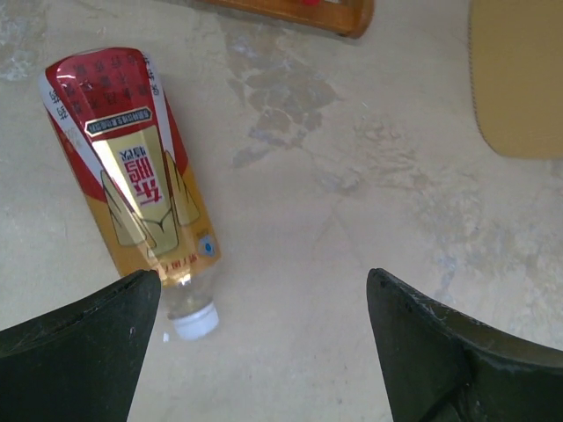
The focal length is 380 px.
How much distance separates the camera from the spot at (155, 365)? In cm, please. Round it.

Close to 28 centimetres.

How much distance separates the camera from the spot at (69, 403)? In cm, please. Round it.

Close to 8 centimetres.

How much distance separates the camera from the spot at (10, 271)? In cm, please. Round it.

Close to 24 centimetres.

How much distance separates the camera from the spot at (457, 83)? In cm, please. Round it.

Close to 40 centimetres.

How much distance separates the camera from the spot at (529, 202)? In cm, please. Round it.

Close to 44 centimetres.

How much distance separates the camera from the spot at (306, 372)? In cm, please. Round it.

Close to 33 centimetres.

